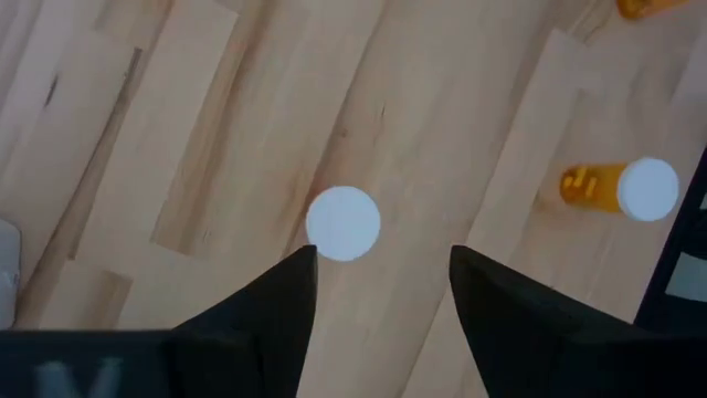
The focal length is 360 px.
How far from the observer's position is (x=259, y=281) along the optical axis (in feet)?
0.26

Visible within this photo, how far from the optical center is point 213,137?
257mm

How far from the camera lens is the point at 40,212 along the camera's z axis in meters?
0.24

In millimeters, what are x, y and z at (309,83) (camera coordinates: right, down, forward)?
(-34, -89, 266)

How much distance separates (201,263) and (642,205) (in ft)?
1.05

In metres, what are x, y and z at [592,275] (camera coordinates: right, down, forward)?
(0.220, 0.068, 0.329)

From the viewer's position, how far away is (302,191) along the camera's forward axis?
0.893 ft

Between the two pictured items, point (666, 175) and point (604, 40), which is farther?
point (604, 40)

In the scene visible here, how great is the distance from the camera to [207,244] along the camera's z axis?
0.26 meters

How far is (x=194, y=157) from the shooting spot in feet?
0.84

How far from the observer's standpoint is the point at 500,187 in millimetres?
304

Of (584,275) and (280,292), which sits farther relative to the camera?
(584,275)

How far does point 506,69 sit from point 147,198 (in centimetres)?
29.6

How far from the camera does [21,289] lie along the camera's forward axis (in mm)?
241

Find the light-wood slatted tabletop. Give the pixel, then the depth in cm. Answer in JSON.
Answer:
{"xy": [177, 132], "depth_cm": 25.2}

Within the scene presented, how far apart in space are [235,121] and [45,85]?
0.400ft

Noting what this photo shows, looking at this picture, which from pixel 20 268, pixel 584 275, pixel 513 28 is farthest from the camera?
pixel 584 275

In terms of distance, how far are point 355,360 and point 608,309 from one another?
246mm

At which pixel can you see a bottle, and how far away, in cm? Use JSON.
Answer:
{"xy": [344, 222], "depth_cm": 21.2}
